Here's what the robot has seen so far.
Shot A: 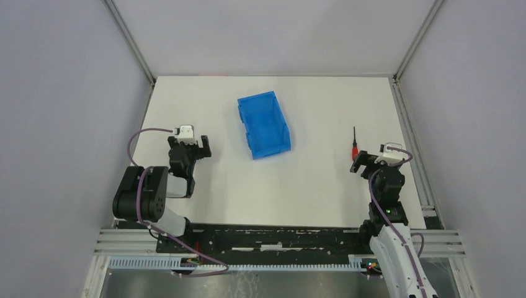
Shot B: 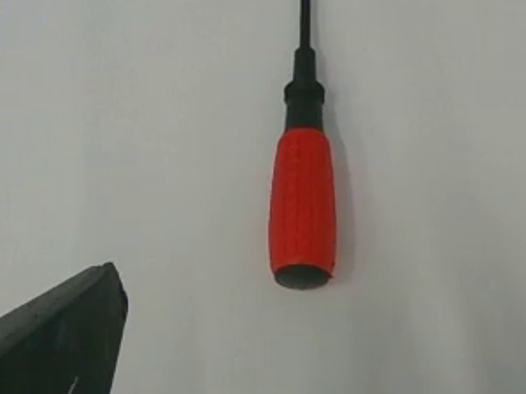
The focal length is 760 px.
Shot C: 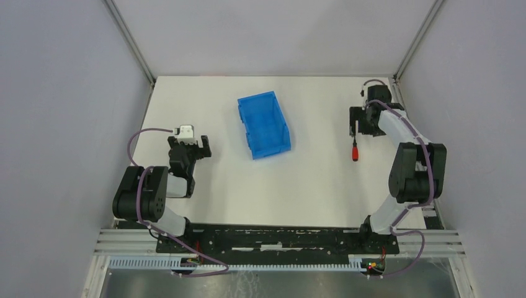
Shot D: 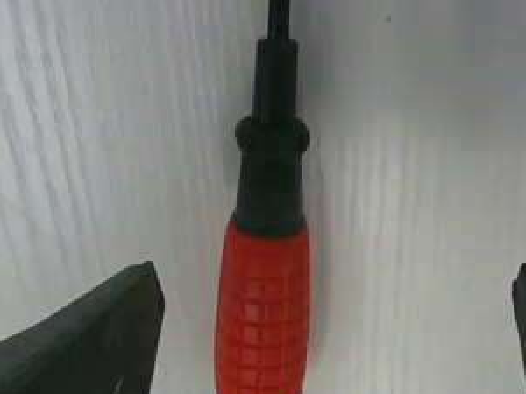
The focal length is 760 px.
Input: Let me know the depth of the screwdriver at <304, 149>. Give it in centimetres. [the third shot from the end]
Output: 26.8 centimetres.
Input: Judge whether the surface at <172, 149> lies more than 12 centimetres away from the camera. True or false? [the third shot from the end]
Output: True.
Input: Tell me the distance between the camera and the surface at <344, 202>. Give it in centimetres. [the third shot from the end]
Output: 27.5 centimetres.
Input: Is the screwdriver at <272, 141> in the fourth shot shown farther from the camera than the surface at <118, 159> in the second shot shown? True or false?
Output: False.
